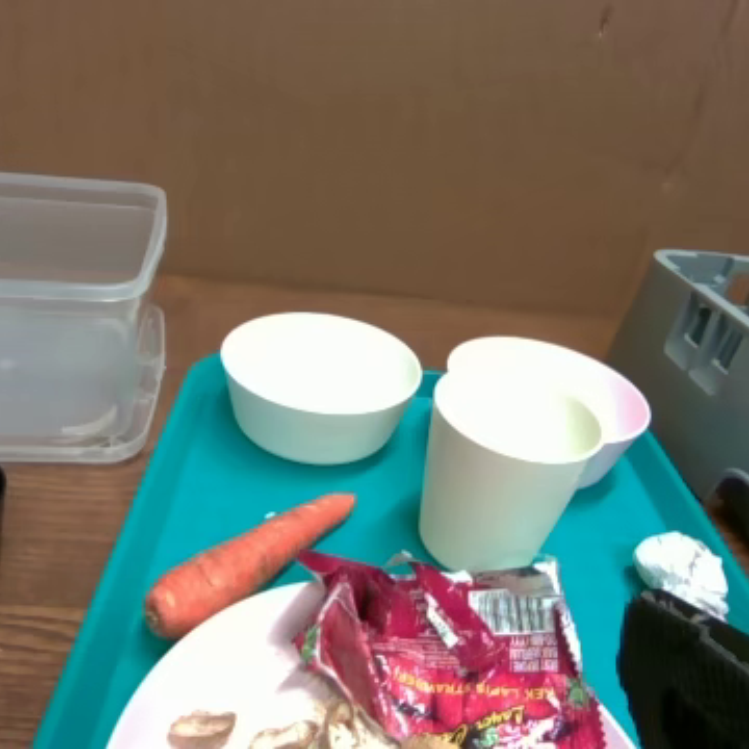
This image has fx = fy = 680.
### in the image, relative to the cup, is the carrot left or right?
left

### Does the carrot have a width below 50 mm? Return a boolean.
true

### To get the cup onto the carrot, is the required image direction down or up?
down

